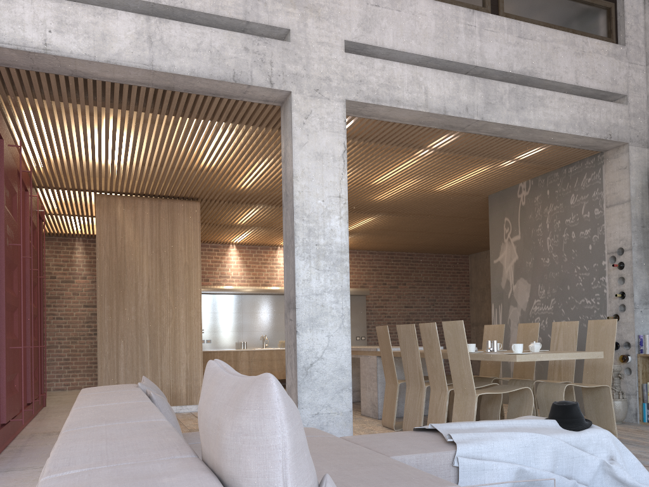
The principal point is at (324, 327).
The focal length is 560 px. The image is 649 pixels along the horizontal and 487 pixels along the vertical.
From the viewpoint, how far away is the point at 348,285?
16.7 feet

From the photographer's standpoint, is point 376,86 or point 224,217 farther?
point 224,217

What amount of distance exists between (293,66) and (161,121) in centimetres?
151

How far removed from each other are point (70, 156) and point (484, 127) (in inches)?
204

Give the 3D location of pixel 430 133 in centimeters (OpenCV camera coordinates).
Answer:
(115, -211, 606)

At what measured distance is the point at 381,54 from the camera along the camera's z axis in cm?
542

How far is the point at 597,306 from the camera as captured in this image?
6894mm

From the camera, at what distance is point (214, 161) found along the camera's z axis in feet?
22.4

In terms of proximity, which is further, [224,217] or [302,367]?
[224,217]

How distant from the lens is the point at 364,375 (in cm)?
748

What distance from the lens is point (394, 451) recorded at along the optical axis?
9.64ft

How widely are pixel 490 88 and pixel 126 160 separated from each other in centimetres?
426

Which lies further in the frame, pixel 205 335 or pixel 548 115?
pixel 205 335

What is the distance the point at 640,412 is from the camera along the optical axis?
6379mm

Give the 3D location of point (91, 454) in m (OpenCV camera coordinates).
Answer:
(-0.53, 0.29, 1.27)

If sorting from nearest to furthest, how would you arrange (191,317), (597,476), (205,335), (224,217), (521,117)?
(597,476), (521,117), (191,317), (224,217), (205,335)

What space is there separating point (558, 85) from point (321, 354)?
13.6ft

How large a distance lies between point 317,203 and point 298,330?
116 centimetres

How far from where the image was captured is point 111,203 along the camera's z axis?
8.03 m

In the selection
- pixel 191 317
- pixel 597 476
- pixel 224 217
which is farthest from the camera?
pixel 224 217

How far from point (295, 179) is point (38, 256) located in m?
3.88

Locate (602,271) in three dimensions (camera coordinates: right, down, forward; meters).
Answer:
(3.41, -0.68, 6.82)

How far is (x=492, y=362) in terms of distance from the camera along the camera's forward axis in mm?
6967
